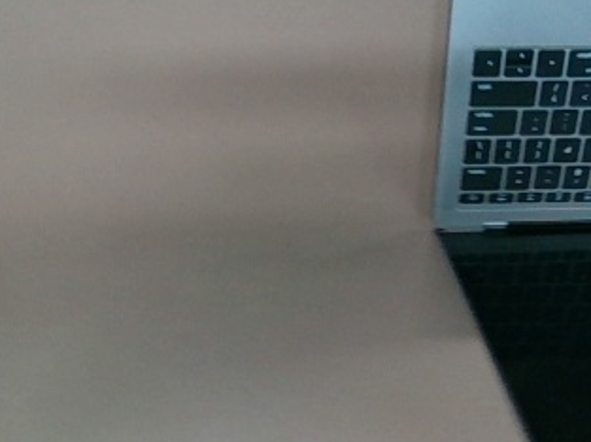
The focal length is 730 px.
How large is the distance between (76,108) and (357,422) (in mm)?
305

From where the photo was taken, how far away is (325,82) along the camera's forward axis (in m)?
0.44

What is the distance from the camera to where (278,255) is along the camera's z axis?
1.607ft

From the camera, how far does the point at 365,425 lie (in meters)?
0.55

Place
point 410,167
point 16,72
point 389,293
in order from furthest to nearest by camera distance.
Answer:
point 389,293 → point 410,167 → point 16,72

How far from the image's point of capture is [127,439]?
0.55 m

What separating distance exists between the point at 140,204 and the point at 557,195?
27.0 cm

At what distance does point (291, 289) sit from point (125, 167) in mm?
139

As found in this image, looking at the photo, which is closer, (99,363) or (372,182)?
(372,182)

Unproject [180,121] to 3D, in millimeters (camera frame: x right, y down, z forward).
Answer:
(-71, -61, 448)

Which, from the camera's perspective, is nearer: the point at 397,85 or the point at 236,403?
the point at 397,85

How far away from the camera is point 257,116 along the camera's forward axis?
449mm

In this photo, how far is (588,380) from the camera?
0.36 m

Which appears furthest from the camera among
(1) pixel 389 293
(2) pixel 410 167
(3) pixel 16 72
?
(1) pixel 389 293

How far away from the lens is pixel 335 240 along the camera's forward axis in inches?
19.21

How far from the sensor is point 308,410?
0.54 metres

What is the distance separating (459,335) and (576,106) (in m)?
0.18

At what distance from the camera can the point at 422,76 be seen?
17.55 inches

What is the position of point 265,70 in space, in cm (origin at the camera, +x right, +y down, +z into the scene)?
(-1.8, -9.0, 43.8)

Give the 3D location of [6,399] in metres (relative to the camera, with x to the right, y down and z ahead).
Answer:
(-0.211, 0.130, 0.524)

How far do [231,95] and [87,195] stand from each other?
113 mm

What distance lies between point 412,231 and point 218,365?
0.550 ft

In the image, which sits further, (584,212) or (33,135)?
(584,212)
